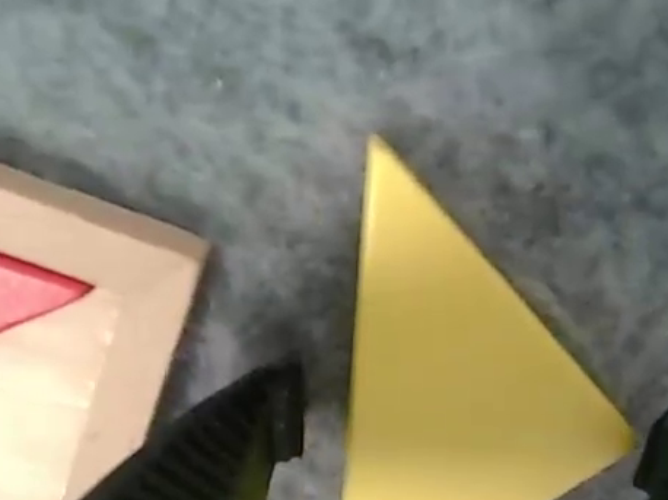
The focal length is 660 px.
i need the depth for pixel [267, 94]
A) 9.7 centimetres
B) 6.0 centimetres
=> A)
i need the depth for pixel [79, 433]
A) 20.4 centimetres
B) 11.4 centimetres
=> B)
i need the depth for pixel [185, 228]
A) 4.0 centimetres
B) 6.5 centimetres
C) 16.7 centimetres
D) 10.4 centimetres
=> D)
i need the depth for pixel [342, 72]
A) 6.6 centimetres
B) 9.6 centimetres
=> B)
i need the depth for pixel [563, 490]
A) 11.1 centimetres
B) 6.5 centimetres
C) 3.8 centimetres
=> A)
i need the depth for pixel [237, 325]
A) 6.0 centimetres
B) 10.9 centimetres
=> B)
